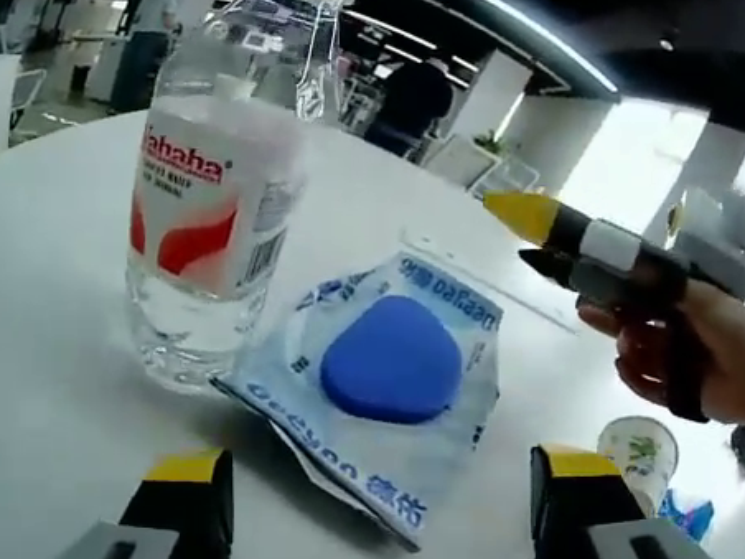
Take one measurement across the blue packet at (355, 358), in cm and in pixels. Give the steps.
Physical span ≈ 12.8 cm
Opposite edges: (290, 312), (476, 443)
Apparent span = √((476 - 290)² + (443 - 312)²) = 228 px
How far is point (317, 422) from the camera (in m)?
0.147
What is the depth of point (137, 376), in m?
0.127
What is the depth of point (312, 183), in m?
0.412
